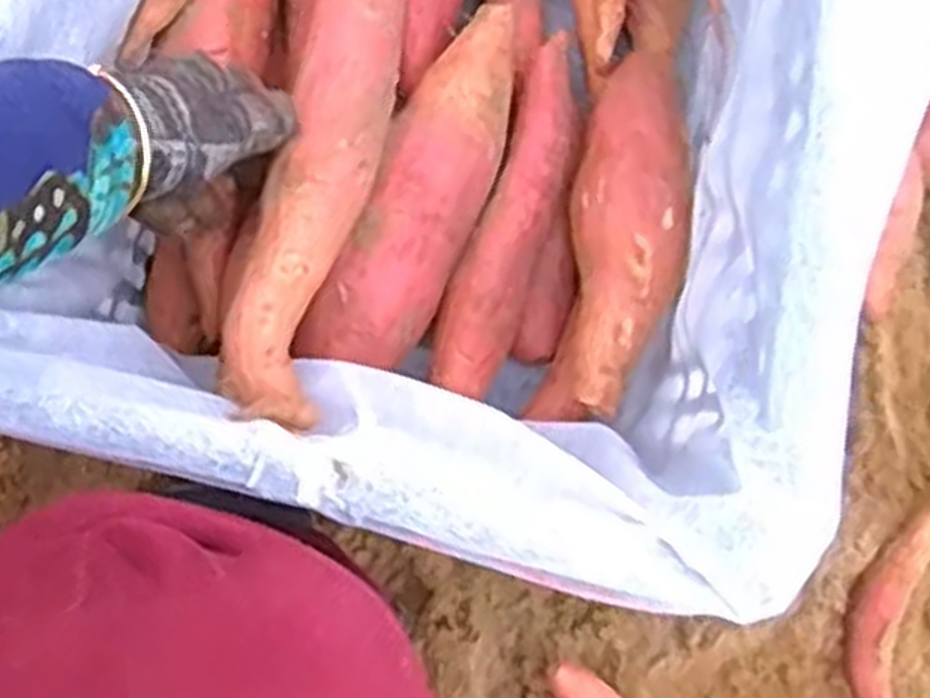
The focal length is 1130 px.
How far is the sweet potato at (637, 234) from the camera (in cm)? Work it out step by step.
Edges: (625, 54), (619, 406)
Real size ≈ 18.5 cm
Size in pixels = √((625 − 619)² + (406 − 54)²) = 352 px
Depth = focal length × real size / size in pixels = 1130 × 18.5 / 352 = 59.4 cm
